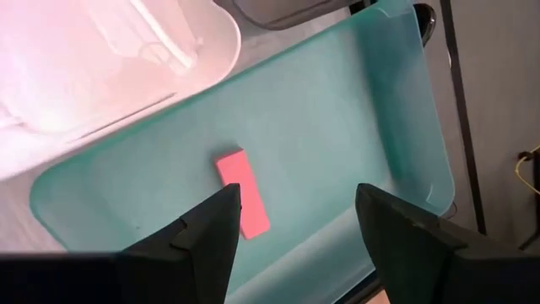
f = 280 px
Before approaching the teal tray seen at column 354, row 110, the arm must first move 7.1 cm to the right and 0.1 cm up.
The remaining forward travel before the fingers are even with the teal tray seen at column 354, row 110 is 16.4 cm.
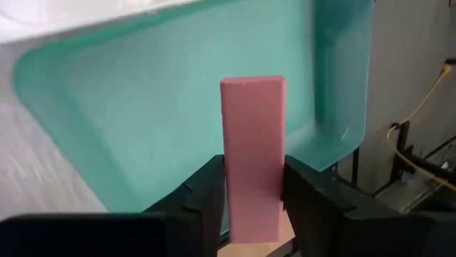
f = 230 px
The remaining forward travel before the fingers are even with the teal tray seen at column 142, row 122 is 10.2 cm.
